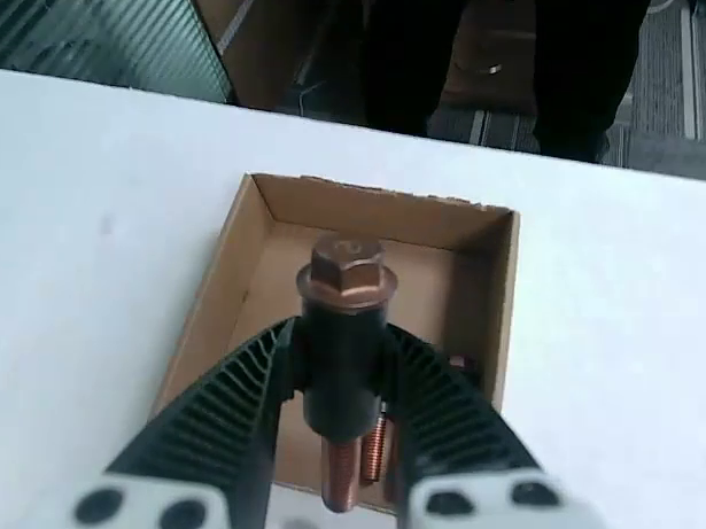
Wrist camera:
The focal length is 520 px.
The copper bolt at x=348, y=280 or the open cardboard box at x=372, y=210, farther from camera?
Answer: open cardboard box
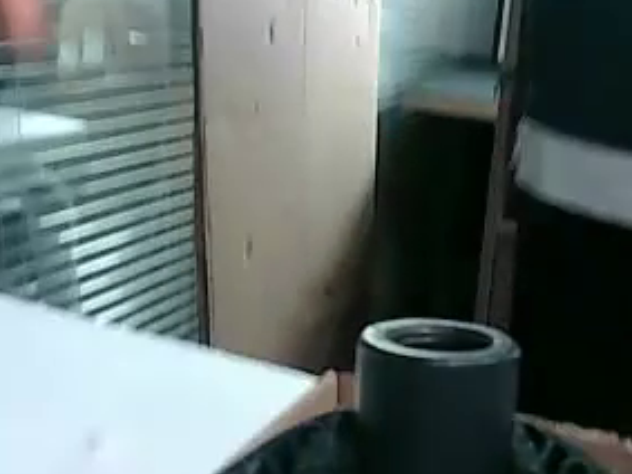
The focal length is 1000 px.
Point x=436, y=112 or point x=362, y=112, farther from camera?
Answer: point x=436, y=112
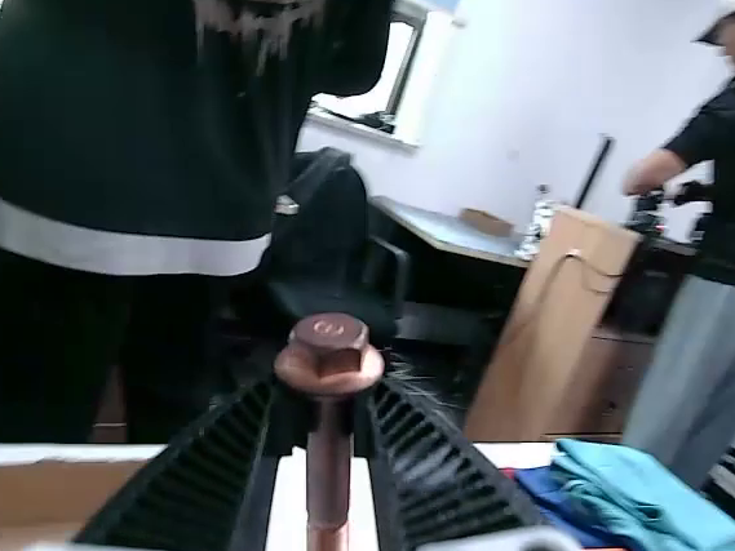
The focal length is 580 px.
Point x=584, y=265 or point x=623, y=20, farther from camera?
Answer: point x=623, y=20
